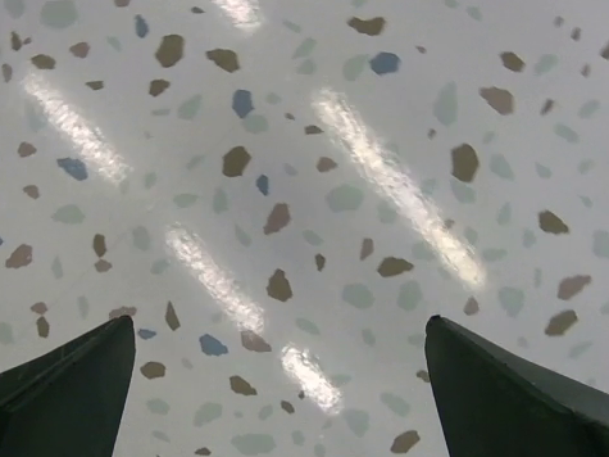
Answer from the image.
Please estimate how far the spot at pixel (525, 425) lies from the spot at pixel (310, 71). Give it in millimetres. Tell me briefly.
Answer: About 235 millimetres, straight-line.
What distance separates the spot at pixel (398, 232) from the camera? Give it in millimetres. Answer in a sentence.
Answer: It's roughly 297 millimetres from the lens.
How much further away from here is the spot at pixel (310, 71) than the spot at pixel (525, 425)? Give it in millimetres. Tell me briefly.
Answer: Looks like 198 millimetres.
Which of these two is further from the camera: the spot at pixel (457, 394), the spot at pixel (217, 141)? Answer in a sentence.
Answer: The more distant is the spot at pixel (217, 141).
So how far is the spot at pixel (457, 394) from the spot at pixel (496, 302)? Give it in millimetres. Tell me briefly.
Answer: Roughly 193 millimetres in a straight line.
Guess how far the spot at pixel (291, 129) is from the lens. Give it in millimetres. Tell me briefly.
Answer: About 291 millimetres from the camera.
